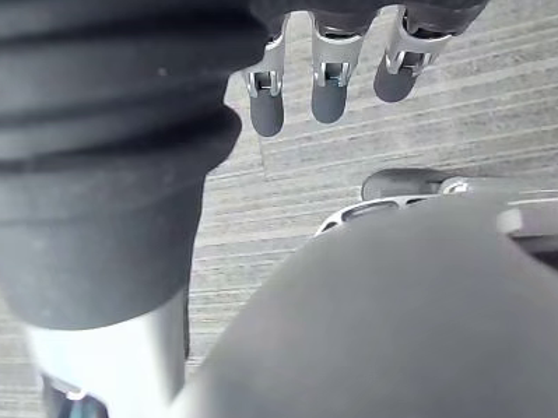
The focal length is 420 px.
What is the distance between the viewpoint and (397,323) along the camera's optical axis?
0.108 m

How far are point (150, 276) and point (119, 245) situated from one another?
0.033ft

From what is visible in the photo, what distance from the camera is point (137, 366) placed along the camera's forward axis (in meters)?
0.079

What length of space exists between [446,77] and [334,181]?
0.714 feet

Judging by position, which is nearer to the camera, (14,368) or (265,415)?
(265,415)

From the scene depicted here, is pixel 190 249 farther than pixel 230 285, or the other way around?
pixel 230 285

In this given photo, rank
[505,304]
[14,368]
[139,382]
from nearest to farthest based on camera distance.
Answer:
[139,382] → [505,304] → [14,368]

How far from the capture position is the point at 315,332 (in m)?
0.100

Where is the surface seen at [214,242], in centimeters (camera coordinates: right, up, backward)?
(-11.8, -6.1, -76.8)

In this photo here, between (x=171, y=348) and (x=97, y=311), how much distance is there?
20mm

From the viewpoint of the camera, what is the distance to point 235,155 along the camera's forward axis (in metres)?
0.728

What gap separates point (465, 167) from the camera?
2.165 feet

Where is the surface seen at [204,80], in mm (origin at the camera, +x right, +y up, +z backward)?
(-11, 19, -60)

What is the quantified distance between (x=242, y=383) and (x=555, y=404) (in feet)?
0.213

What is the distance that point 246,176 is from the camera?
0.733m

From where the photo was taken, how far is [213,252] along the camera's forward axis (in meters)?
0.771

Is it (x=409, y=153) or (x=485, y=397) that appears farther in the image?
(x=409, y=153)

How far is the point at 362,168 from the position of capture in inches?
27.06

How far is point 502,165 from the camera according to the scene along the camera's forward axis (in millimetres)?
651

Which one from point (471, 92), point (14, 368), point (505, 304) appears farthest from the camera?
point (14, 368)

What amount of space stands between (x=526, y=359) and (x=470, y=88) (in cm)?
60.9

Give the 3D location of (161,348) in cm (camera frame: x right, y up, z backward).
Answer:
(-2.3, -2.7, -8.1)

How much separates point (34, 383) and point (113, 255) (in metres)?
1.083
